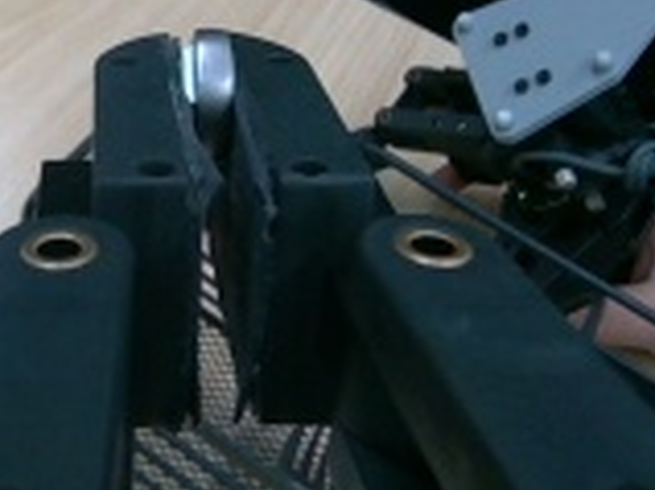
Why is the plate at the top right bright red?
The plate at the top right is grey, not red.
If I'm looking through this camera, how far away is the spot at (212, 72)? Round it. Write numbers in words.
Eleven centimetres
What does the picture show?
A dark two-jawed gripper holds a shiny silvery object above a woven surface and a wooden table, with a grey plate and other dark equipment at the right.
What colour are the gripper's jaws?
Black
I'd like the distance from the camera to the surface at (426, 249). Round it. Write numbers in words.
Eight centimetres
